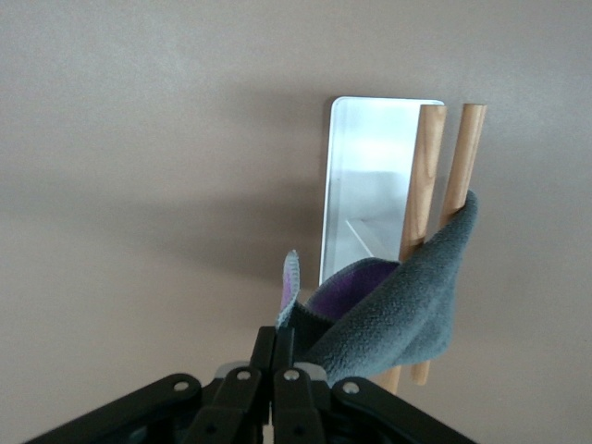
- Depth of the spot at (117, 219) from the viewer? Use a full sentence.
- Measured from the camera, the spot at (117, 219) is 34.4 centimetres away.
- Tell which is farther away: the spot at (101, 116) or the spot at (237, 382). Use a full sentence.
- Out of the spot at (101, 116) and the spot at (237, 382), the one further from the camera is the spot at (101, 116).
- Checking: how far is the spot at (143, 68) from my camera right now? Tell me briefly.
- The spot at (143, 68) sits 30.0 centimetres from the camera.
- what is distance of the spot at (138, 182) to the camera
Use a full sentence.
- Relative to the camera, the spot at (138, 182) sits at a depth of 33.4 centimetres.
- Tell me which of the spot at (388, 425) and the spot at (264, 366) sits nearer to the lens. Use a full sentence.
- In the comparison between the spot at (388, 425) and the spot at (264, 366), the closer to the camera is the spot at (388, 425).
